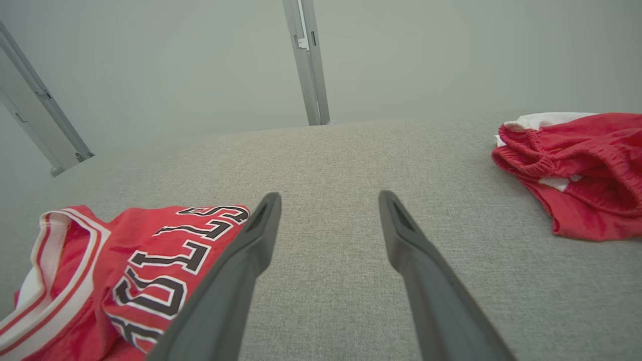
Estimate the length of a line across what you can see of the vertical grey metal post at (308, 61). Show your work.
Physical size ~ 7.3 cm
Endpoints: (296, 63), (321, 59)
Size in pixels = sqrt((321 - 296)**2 + (63 - 59)**2) = 25 px
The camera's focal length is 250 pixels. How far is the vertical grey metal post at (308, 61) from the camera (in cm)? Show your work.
Distance from the camera = focal length * physical size / size in pixels = 250 * 7.3 / 25 = 73.0 cm
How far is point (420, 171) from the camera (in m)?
0.289
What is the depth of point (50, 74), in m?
0.829
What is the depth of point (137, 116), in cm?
89.4
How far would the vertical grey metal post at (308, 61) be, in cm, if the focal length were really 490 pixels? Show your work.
Distance from the camera = focal length * physical size / size in pixels = 490 * 7.3 / 25 = 143.1 cm
